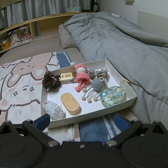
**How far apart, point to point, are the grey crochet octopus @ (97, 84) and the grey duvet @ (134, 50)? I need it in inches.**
10.1 in

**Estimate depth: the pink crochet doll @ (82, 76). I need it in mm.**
393 mm

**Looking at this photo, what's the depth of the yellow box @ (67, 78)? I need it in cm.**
43.4 cm

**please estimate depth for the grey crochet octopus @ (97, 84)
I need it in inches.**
14.3 in

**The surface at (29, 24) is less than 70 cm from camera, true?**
nope

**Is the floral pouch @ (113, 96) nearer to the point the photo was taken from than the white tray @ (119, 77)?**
yep

